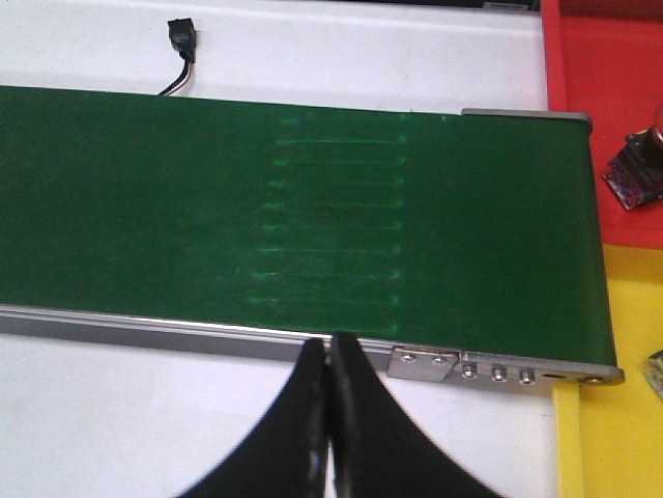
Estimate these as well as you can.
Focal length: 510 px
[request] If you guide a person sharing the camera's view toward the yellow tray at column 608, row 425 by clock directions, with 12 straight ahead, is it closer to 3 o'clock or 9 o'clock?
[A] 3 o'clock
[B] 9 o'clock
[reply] A
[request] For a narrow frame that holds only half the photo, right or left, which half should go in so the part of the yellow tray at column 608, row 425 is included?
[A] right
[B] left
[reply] A
